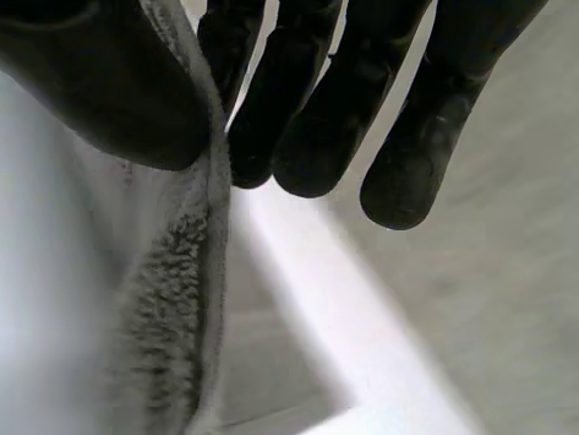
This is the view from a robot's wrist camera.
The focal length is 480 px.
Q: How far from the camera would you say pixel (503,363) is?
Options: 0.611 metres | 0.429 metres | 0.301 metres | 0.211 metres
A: 0.611 metres
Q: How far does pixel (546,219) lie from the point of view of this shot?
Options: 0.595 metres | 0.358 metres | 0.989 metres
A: 0.595 metres
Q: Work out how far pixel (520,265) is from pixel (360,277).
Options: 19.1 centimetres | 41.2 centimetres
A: 19.1 centimetres
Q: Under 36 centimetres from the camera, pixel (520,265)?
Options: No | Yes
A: No
